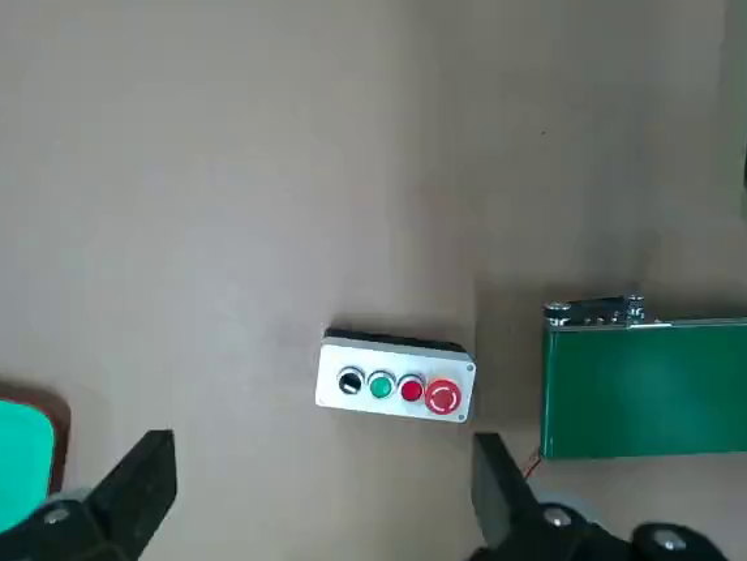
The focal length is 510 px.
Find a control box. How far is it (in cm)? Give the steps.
Location: (413, 379)
Edges: (318, 366), (472, 384)
Size in pixels = √((472 − 318)² + (384 − 366)²) = 155 px
Physical size ≈ 16.9 cm
Depth = focal length × physical size ÷ size in pixels = 510 × 16.9 ÷ 155 = 55.6 cm
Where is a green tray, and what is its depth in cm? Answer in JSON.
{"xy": [0, 441], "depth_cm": 61.6}
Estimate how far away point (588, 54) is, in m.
0.559
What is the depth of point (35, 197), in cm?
58.0
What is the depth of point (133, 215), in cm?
58.5
